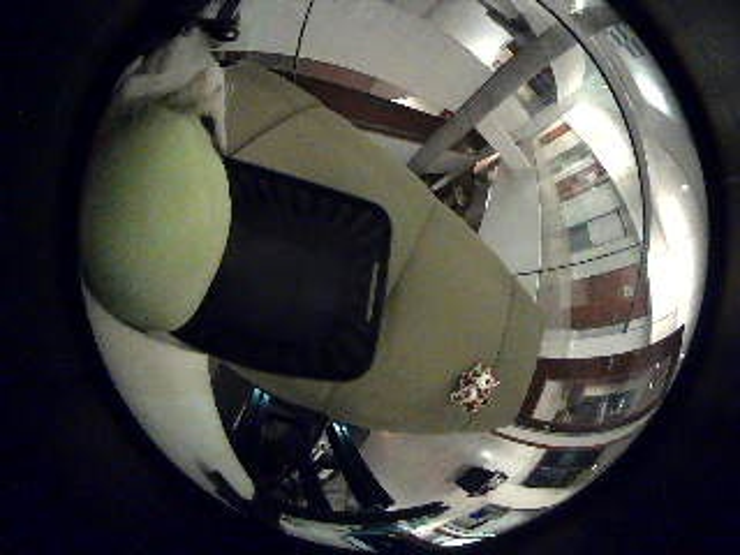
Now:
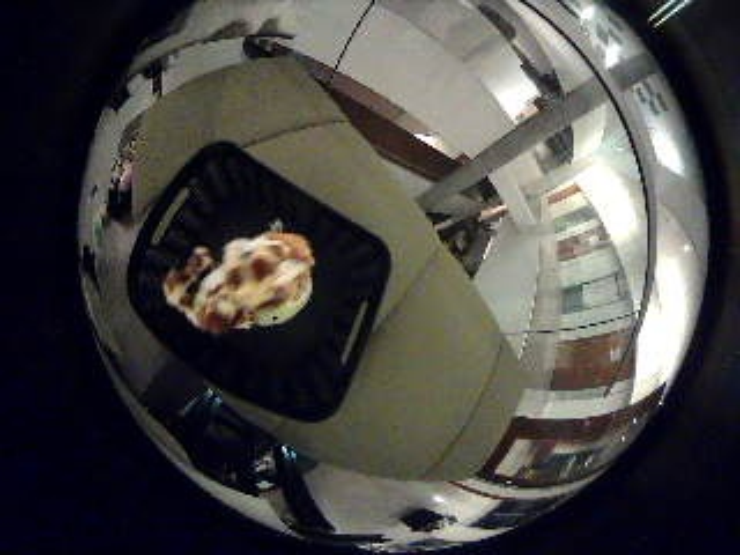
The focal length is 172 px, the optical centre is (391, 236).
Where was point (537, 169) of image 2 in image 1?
[523, 113]
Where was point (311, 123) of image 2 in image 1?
[288, 114]
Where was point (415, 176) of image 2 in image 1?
[401, 142]
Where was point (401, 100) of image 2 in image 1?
[370, 69]
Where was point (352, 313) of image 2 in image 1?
[367, 276]
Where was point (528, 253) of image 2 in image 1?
[527, 197]
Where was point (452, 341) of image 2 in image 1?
[465, 289]
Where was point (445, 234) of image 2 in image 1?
[442, 193]
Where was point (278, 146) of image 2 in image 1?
[264, 144]
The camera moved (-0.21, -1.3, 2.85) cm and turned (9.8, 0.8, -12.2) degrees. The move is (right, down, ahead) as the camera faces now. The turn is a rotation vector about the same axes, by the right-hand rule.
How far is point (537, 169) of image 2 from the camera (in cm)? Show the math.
In image 1: (523, 113)
Lens distortion: too large to triangulate
Depth ≈ 436.8 cm
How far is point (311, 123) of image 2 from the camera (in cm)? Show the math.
In image 1: (288, 114)
Lens distortion: too large to triangulate
Depth ≈ 45.2 cm
